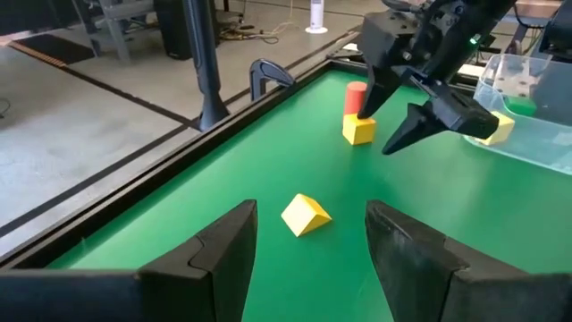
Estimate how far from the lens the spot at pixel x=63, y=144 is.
1.91 m.
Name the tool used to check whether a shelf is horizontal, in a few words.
A spirit level
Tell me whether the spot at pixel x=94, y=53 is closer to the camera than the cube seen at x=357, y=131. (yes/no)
No.
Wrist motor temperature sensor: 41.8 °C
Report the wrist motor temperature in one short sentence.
The wrist motor temperature is 41.8 °C.
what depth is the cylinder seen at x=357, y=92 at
0.37 m.
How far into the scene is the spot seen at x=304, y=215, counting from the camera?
0.27 m.
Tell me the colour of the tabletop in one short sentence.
The tabletop is green.
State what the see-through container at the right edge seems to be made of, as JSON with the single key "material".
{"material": "plastic"}
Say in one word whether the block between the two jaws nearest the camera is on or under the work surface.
On
